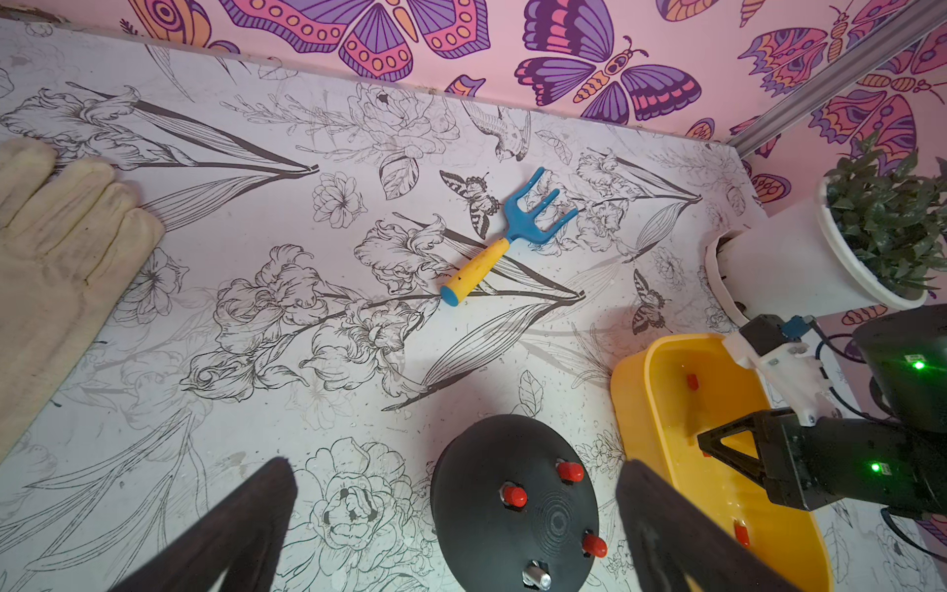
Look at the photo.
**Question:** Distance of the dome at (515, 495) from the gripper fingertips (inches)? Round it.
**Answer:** around 5 inches

